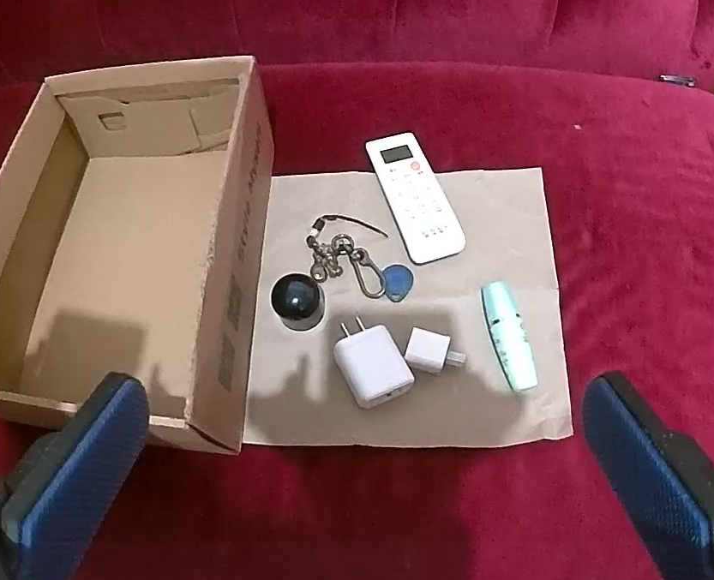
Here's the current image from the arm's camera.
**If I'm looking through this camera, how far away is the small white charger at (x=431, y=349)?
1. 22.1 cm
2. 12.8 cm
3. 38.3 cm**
3. 38.3 cm

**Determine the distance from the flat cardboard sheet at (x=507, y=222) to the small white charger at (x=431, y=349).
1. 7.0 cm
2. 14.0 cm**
2. 14.0 cm

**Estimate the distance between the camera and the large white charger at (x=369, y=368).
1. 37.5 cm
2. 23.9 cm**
1. 37.5 cm

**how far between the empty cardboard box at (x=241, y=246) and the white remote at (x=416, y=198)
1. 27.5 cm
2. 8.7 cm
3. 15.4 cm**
3. 15.4 cm

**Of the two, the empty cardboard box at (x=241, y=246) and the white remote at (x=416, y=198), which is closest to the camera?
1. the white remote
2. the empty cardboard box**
2. the empty cardboard box

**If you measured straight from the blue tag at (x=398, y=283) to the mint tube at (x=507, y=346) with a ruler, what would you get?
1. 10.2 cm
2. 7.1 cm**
1. 10.2 cm

